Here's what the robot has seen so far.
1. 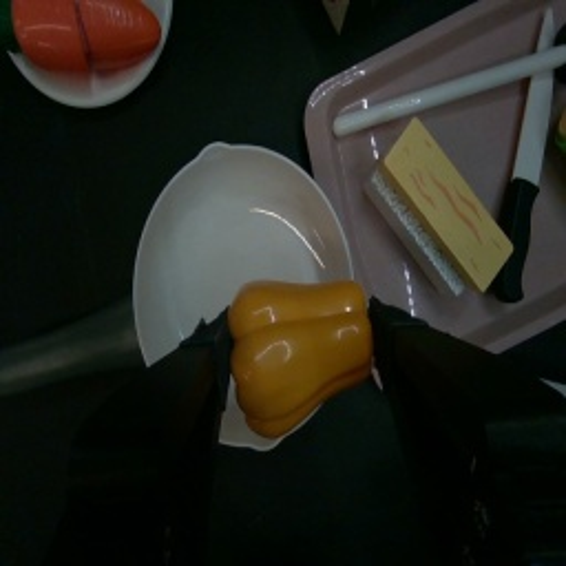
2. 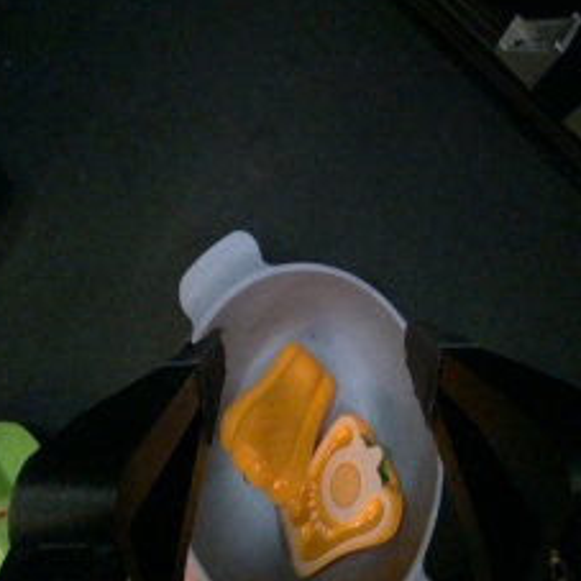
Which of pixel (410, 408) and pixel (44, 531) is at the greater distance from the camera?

Of pixel (410, 408) and pixel (44, 531), the more remote from the camera is pixel (410, 408).

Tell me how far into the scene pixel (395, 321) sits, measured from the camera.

The distance between the lens and pixel (395, 321) is 180 mm.

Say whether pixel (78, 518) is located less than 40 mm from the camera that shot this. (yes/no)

no

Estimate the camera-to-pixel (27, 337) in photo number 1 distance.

Pixel (27, 337) in photo number 1 lies at roughly 208 mm from the camera.

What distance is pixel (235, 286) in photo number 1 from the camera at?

The depth of pixel (235, 286) in photo number 1 is 210 mm.

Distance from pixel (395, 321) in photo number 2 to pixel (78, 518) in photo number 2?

Measured in 3D, the distance from pixel (78, 518) in photo number 2 to pixel (395, 321) in photo number 2 is 147 mm.

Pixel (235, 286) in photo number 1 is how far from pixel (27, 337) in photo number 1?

The estimated distance from pixel (235, 286) in photo number 1 to pixel (27, 337) in photo number 1 is 128 mm.

